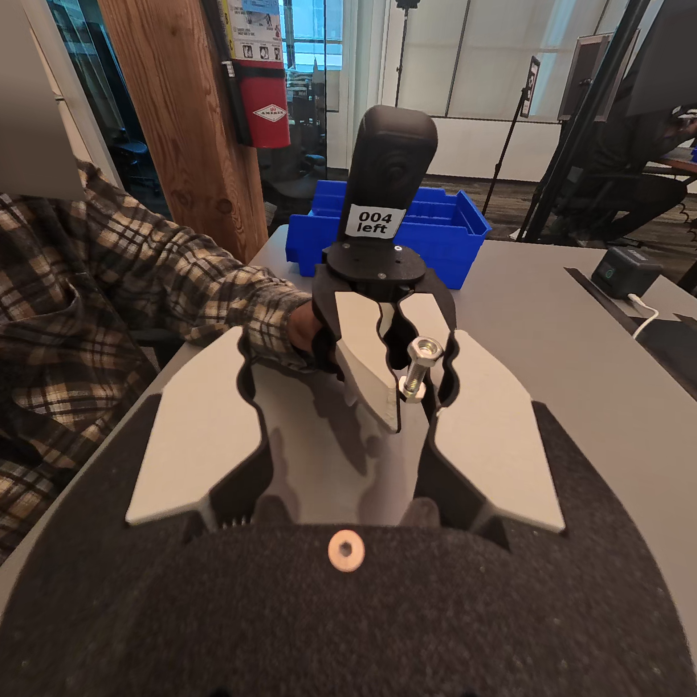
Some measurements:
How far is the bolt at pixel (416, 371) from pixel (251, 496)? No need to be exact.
0.09 m

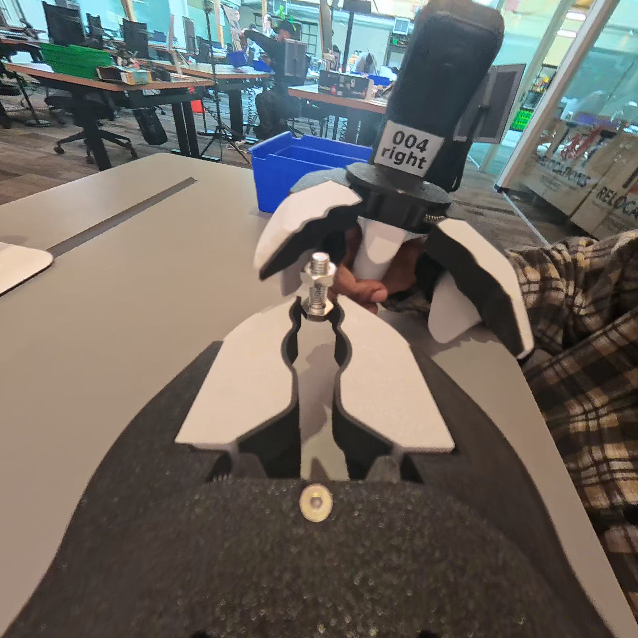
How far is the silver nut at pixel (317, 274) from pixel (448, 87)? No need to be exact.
0.14 m

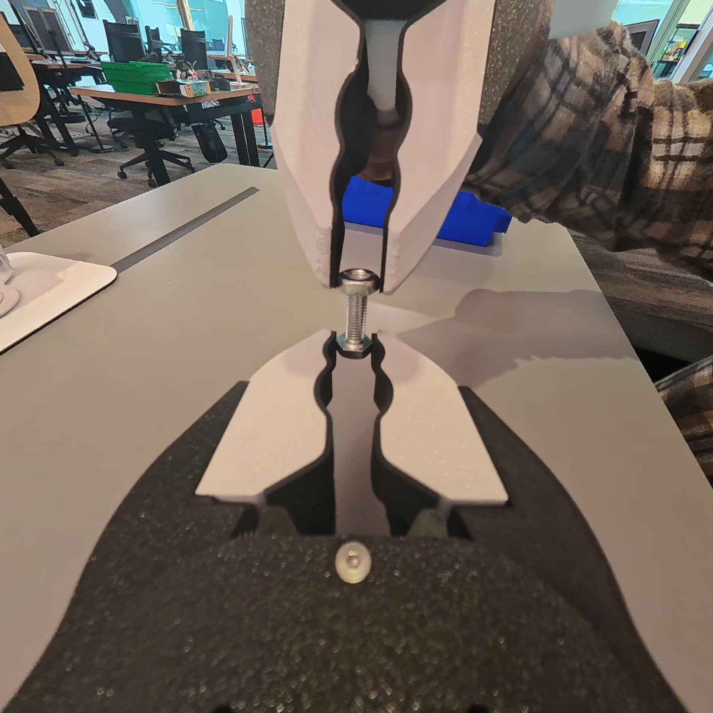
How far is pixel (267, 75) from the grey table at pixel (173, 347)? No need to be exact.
0.24 m

